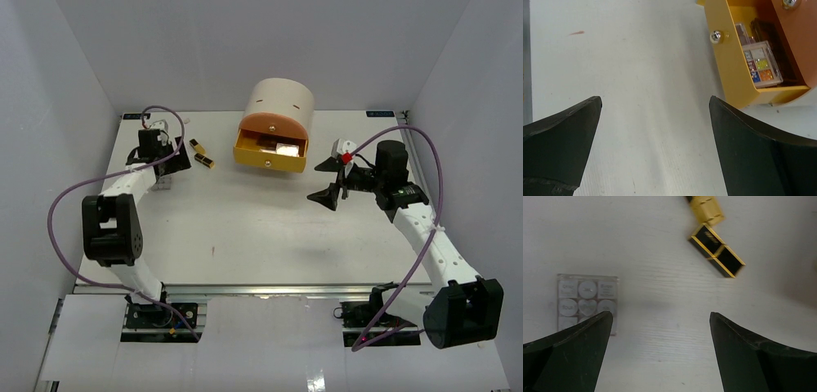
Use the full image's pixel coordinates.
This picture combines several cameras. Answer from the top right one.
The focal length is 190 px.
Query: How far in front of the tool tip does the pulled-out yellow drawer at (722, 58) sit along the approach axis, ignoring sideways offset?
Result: That'd be 147 mm.
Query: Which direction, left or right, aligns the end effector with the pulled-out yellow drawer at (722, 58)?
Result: Easy: right.
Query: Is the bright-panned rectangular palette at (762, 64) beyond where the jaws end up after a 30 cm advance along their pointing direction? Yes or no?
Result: No.
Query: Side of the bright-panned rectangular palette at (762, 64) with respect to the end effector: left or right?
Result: The answer is right.
